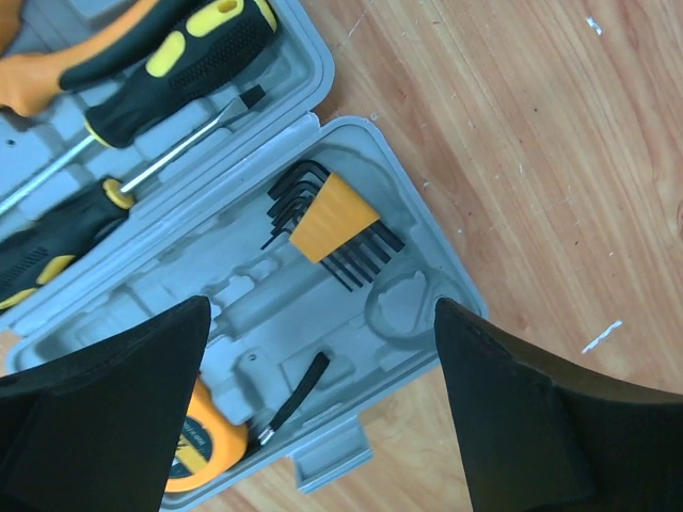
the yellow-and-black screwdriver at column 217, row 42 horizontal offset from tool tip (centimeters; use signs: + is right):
-3.8
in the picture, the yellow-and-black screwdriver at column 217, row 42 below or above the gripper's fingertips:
above
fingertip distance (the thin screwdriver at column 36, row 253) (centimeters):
12.4
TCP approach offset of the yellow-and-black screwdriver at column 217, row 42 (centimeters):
7.4
